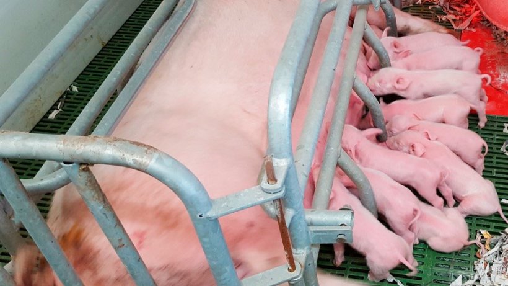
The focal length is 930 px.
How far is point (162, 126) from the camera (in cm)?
213.3
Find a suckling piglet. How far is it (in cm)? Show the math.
Pixel: (432, 86)
Edge pixels: (370, 77), (484, 92)
Size in pixels = √((484 − 370)² + (92 − 77)²) = 115 px
True size ≈ 32.3 cm
Distance from the camera = focal length × true size / size in pixels = 930 × 32.3 / 115 = 261.2 cm
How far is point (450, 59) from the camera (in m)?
2.68
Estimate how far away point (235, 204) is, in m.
1.62
